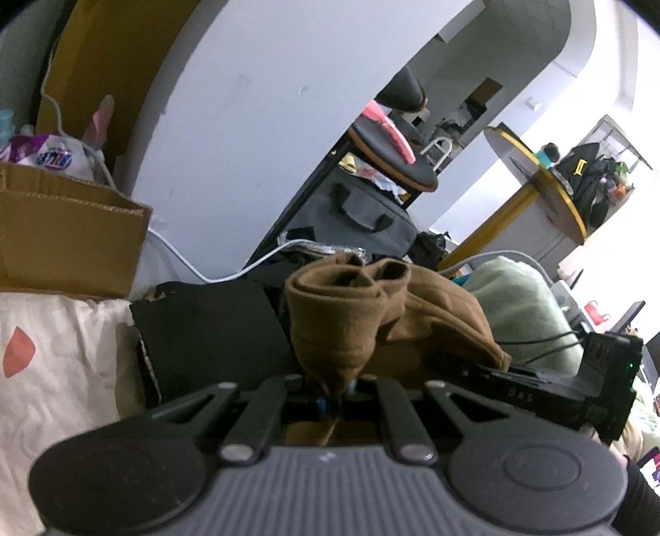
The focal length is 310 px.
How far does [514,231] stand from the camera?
2.218 metres

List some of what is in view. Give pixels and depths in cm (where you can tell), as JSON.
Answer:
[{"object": "brown fleece garment", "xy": [363, 313]}, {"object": "cardboard box", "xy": [62, 239]}, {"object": "patterned white bedsheet", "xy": [50, 371]}, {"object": "grey bag", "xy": [363, 215], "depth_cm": 74.5}, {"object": "black garment", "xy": [206, 330], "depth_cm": 39.0}]

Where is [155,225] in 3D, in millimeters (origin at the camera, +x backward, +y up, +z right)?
(-373, 92, -246)

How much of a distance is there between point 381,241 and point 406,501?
0.772 meters

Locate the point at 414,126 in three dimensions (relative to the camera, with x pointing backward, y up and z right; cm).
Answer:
(-262.7, 163.1, 83.6)

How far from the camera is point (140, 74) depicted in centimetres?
40.8

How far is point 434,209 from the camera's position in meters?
1.923

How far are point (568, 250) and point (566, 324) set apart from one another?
7.508 feet

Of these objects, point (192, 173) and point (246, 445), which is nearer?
point (246, 445)

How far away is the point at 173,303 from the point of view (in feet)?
1.314

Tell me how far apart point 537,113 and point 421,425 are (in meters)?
2.142

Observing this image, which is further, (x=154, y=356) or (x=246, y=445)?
(x=154, y=356)

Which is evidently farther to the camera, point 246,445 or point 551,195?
point 551,195

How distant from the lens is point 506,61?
6.626 feet

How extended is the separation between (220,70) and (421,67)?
3.276 meters

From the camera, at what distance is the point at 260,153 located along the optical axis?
14.45 inches

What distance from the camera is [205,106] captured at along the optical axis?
0.278 metres

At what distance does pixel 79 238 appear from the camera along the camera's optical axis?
0.299m
